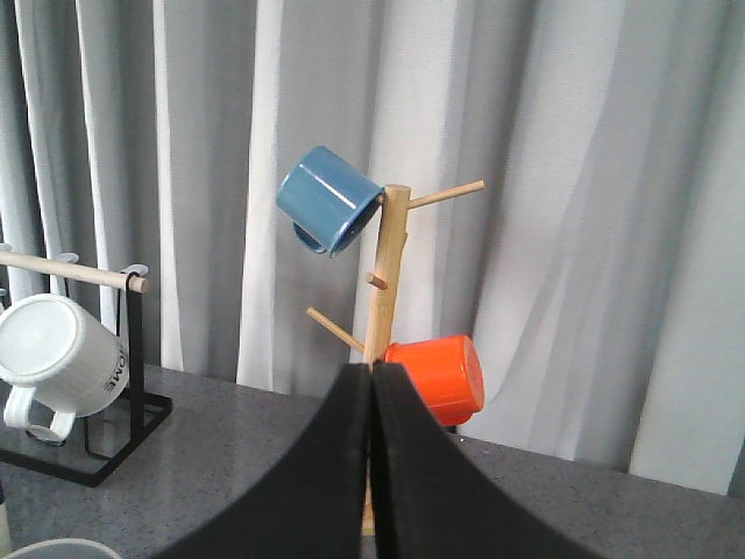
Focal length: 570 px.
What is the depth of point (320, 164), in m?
0.467
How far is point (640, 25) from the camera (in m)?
0.484
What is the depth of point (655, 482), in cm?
59.9
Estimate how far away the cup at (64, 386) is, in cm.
49.8
